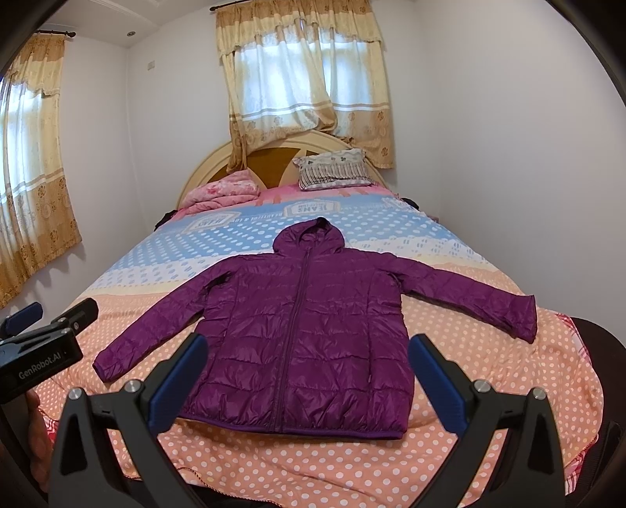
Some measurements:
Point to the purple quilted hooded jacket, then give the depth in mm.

(309,328), 420 millimetres

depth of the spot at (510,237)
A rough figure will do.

1129 millimetres

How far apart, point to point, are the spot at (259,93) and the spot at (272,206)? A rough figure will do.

1113 millimetres

